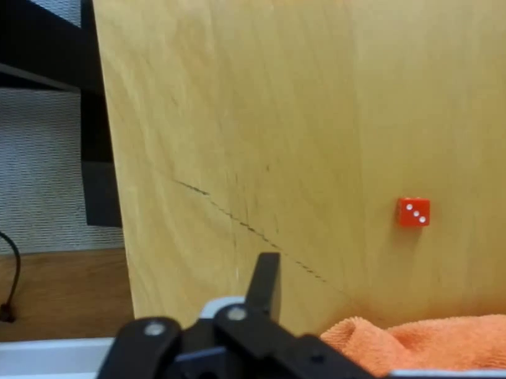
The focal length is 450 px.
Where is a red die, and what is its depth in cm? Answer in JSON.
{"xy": [410, 206], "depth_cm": 25.9}
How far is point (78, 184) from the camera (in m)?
1.051
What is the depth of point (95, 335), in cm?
111.4
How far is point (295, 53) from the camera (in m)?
0.253
